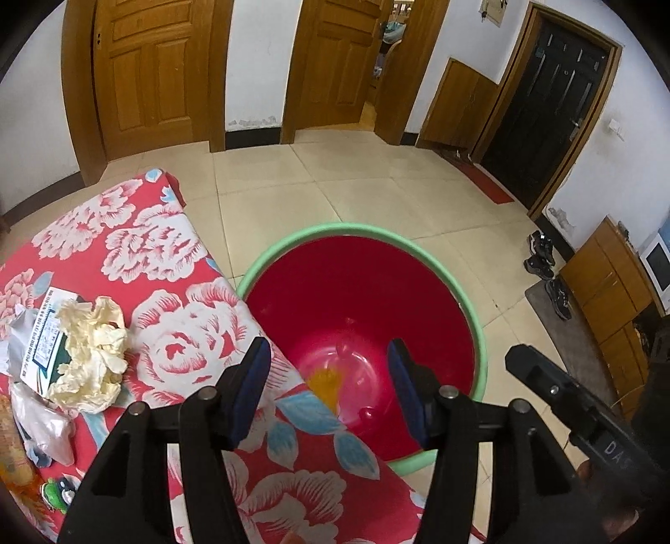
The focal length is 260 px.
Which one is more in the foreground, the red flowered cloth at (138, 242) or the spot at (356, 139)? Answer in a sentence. That would be the red flowered cloth at (138, 242).
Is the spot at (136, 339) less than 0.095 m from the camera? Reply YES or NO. NO.
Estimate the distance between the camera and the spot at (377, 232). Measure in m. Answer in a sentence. I'd say 0.28 m.
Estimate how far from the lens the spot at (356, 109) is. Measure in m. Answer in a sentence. I'd say 1.90 m.
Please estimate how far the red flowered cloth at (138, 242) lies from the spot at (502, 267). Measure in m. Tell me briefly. Best guess: 1.48 m.
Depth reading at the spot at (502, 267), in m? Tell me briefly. Roughly 1.17 m from the viewpoint.
